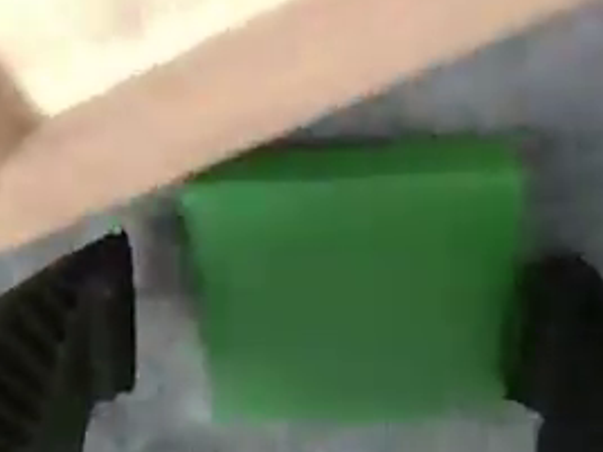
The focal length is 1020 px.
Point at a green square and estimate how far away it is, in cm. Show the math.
Position in the image: (356, 266)
Opposite edges: (200, 294), (519, 272)
Size in the image = sqrt((519 - 200)^2 + (294 - 272)^2) = 320 px
True size ≈ 3.6 cm
Distance from the camera = focal length * true size / size in the image = 1020 * 3.6 / 320 = 11.5 cm
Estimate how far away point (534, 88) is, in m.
0.111
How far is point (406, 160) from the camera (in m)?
0.112
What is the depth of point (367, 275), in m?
0.117
